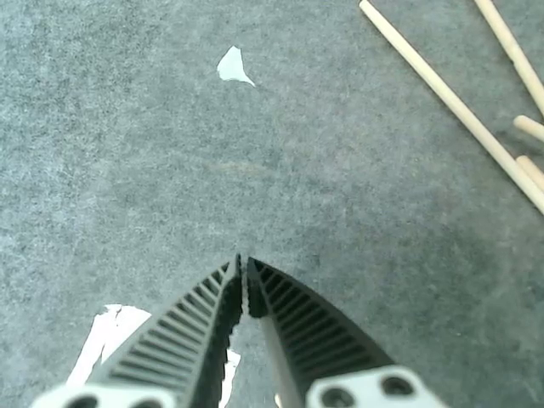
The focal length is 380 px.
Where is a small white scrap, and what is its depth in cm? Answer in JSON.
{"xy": [233, 65], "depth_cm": 20.2}
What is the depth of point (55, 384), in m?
0.179
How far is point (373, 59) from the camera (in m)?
0.198
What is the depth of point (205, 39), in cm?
20.6
